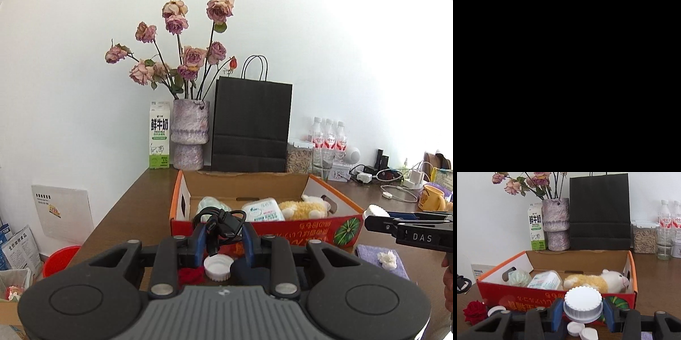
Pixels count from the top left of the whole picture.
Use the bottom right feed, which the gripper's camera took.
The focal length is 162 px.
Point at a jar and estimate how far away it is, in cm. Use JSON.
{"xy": [645, 237], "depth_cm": 61.2}
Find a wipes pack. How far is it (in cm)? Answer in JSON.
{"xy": [546, 280], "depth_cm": 31.0}
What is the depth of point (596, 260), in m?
0.466
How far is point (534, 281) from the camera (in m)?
0.324
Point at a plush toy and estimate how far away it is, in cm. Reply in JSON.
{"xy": [596, 280], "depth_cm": 30.7}
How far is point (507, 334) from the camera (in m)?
0.071
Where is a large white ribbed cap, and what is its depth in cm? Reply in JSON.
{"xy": [583, 304], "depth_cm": 13.6}
